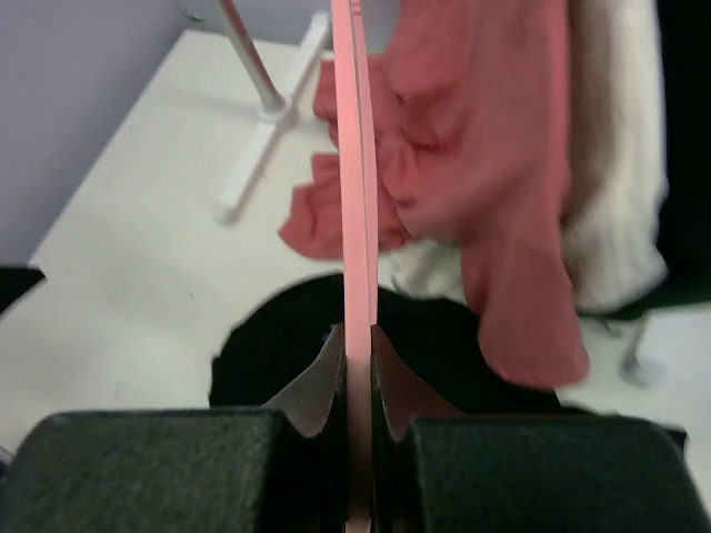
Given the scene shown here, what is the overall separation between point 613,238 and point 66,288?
0.687 m

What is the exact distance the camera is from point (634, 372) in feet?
1.386

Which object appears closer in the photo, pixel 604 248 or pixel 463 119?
pixel 604 248

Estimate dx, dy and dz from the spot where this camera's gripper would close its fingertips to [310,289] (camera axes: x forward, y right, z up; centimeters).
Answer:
(34.6, -5.9, 0.0)

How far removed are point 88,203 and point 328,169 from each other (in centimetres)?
39.7

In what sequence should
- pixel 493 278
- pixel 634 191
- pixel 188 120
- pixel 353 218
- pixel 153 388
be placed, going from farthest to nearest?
1. pixel 188 120
2. pixel 153 388
3. pixel 493 278
4. pixel 634 191
5. pixel 353 218

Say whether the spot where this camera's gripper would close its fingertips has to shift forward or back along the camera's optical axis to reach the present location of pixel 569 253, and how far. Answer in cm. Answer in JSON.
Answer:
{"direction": "forward", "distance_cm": 8.1}

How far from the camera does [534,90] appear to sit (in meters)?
0.223

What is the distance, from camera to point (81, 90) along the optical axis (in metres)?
0.692

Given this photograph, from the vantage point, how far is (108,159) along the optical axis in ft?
2.300

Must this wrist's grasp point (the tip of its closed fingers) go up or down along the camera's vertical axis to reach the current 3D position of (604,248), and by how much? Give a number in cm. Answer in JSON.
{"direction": "up", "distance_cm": 3.0}

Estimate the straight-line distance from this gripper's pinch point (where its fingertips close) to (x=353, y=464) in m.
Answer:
0.054

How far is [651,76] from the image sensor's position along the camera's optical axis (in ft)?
0.601

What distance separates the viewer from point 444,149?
19.64 inches

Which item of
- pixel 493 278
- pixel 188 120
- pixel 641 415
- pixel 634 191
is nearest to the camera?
pixel 634 191

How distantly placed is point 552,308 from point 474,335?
0.183 meters

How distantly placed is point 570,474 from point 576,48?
0.232 metres

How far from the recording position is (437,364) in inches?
16.50

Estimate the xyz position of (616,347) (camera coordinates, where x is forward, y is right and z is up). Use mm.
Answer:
(447, 260, -76)

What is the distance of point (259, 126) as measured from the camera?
0.631m

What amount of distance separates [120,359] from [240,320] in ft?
0.555

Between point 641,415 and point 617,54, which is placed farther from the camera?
point 641,415

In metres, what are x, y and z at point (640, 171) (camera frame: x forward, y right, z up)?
(0.187, 0.119, 0.044)

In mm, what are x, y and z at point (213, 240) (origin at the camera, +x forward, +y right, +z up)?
(599, -207, 45)

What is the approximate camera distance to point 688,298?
24.1cm

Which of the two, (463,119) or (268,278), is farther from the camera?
(268,278)

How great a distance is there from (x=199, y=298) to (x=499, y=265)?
41.3 centimetres
